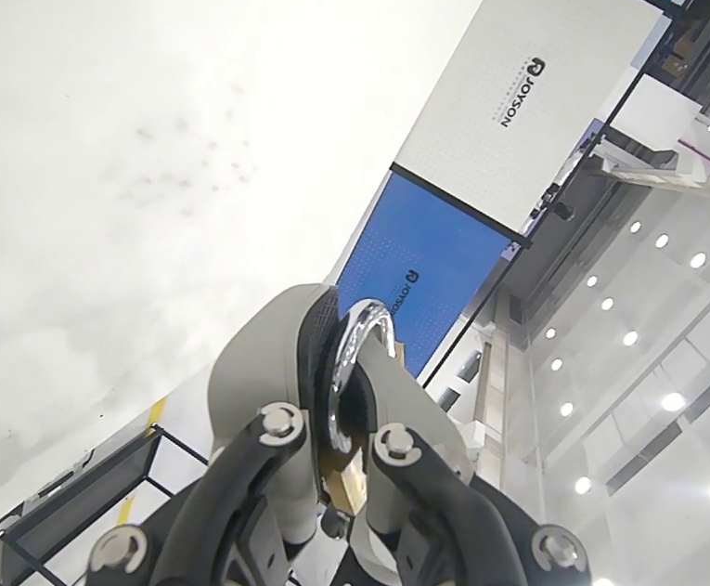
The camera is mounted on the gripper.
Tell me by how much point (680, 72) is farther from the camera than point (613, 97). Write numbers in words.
twenty-four feet
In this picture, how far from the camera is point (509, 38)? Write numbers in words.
eight feet
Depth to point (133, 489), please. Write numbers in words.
seven feet
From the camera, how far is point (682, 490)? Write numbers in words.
twenty-three feet
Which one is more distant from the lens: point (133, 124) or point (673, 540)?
point (673, 540)
